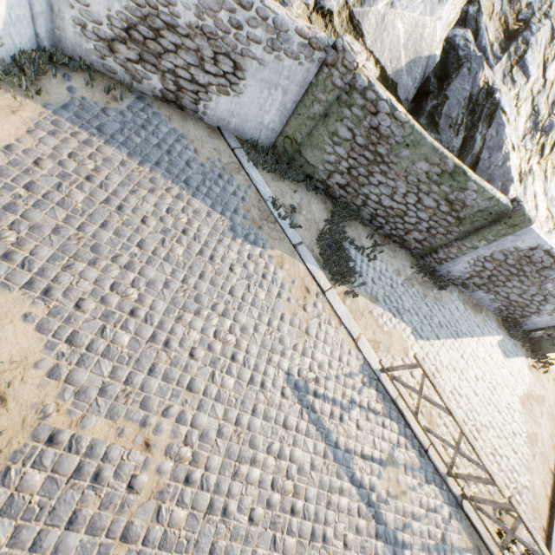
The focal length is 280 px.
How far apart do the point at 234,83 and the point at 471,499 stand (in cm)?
1134

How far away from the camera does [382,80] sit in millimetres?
8305

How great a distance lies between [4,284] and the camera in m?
4.17

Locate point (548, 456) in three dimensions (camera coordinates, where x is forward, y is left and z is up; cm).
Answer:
(923, -901, -595)

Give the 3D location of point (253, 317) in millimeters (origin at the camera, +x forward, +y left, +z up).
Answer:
(5957, 512, -866)

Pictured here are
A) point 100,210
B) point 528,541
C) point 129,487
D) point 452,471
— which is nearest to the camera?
point 129,487

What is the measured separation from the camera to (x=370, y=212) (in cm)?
886

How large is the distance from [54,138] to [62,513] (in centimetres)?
620

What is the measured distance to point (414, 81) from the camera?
8.68 metres

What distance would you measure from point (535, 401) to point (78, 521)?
45.1ft

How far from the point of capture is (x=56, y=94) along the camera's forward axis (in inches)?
226

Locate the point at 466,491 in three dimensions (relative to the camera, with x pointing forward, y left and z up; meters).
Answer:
(6.61, -4.49, -5.09)

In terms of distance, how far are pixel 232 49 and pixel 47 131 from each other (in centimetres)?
411

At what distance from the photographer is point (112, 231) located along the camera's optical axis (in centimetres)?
522

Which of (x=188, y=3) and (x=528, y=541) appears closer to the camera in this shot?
(x=188, y=3)

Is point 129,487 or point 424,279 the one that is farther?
point 424,279

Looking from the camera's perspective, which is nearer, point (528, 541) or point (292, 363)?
point (292, 363)

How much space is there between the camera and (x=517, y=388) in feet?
32.5

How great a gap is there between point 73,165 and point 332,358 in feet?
22.1

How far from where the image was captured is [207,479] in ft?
14.6

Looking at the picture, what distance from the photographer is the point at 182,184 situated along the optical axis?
639 cm

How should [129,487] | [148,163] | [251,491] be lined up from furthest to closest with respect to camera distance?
[148,163], [251,491], [129,487]

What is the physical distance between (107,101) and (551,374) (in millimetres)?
18097
